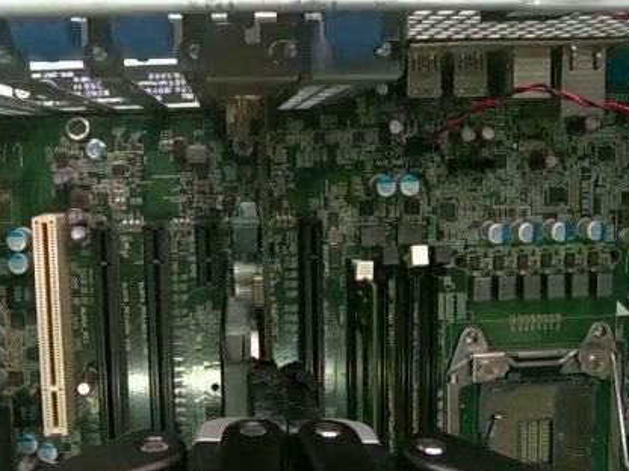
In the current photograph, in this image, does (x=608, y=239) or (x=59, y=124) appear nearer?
(x=59, y=124)

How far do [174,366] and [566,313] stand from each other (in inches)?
6.49

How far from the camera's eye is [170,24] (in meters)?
0.113

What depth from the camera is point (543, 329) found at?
26.3cm

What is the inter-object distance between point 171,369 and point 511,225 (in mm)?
152

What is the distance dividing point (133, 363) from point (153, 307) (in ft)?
0.081

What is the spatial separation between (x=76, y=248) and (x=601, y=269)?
8.53 inches

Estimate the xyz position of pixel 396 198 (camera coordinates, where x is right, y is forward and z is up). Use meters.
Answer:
(0.033, 0.246, 0.015)

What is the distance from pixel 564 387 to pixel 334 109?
153 millimetres

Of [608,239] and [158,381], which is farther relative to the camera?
[608,239]

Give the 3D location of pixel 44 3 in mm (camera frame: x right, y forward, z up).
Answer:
(-39, 80, 33)

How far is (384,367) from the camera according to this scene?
0.253 meters

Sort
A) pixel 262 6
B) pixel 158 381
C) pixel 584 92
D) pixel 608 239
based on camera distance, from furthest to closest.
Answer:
pixel 608 239
pixel 158 381
pixel 584 92
pixel 262 6

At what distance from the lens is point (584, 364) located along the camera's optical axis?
265 millimetres

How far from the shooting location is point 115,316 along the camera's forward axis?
0.773ft

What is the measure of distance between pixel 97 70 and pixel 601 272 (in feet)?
0.730

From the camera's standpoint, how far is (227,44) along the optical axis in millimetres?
119

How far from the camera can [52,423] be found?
225 mm

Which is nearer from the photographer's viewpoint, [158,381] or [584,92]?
[584,92]

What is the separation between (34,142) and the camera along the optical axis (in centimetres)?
22.2

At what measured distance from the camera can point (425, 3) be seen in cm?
8.9

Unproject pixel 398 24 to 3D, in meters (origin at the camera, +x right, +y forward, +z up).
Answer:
(0.018, 0.130, 0.046)

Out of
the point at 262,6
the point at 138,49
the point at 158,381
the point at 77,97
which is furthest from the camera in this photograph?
the point at 158,381
